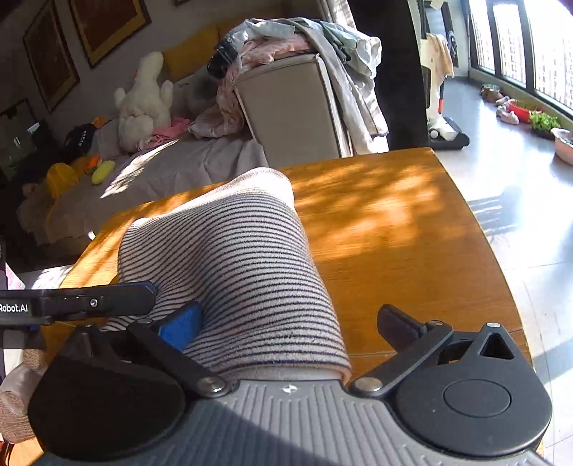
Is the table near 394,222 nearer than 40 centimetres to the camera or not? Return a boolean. true
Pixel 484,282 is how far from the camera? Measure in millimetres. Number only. 153
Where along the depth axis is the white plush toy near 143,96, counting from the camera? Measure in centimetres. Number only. 115.7
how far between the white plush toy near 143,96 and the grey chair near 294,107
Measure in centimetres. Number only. 107.5
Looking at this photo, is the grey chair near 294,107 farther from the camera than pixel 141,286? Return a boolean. true
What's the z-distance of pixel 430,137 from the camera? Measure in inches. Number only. 51.0
